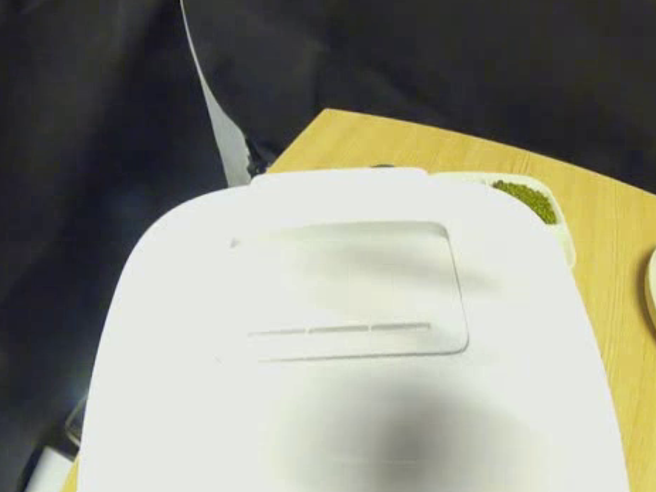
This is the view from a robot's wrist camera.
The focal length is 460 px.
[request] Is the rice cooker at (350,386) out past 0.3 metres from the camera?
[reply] no
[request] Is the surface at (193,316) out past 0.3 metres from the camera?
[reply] no
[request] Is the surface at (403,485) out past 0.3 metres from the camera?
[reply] no
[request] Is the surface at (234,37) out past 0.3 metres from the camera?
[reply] yes
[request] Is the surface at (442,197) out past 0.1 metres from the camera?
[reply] yes
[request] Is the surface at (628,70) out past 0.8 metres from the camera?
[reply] no
